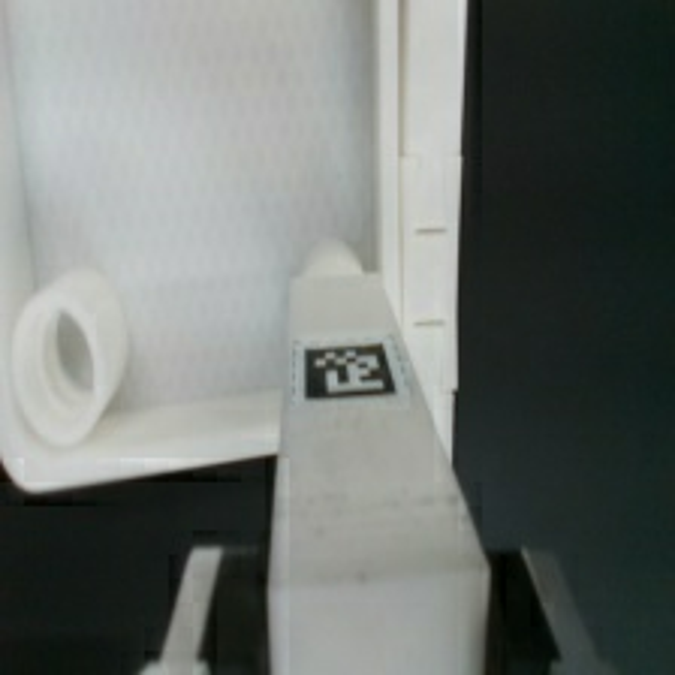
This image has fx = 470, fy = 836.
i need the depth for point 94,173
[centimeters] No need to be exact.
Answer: Approximately 19 centimeters.
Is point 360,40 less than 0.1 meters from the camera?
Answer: Nope
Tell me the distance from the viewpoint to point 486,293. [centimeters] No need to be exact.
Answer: About 21 centimeters.
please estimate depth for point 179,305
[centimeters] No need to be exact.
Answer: Looks like 20 centimeters.
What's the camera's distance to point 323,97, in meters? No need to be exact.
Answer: 0.19 meters.
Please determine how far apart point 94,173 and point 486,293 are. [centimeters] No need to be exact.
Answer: Somewhere around 17 centimeters.
